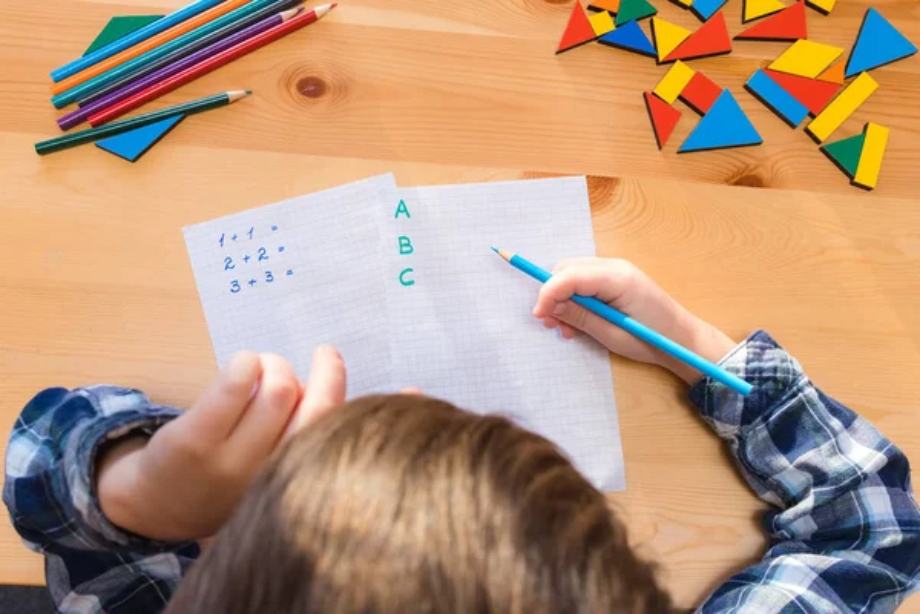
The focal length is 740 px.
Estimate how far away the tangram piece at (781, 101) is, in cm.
69.2
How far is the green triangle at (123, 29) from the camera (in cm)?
66.0
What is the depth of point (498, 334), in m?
0.646
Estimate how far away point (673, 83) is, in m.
0.691
